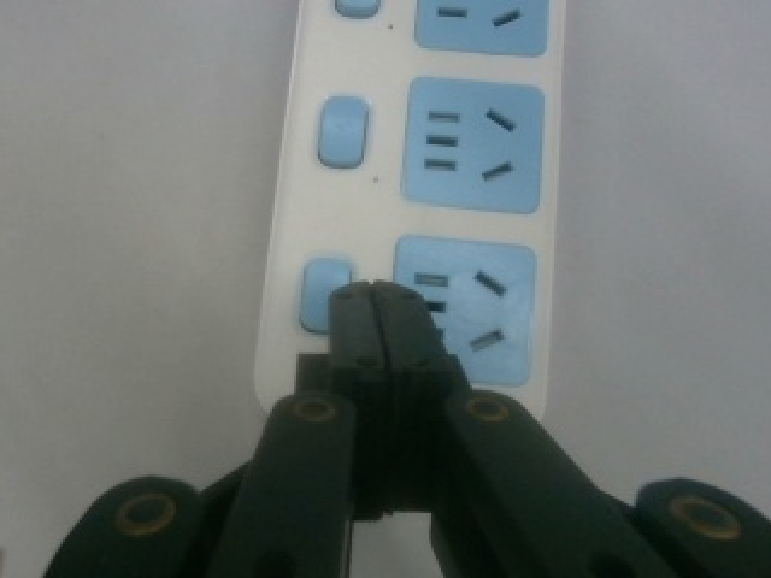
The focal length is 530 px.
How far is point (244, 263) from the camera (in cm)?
16.0
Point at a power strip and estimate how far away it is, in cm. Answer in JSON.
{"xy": [420, 186], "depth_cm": 13.1}
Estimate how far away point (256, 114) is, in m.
0.17
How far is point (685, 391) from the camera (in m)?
0.15
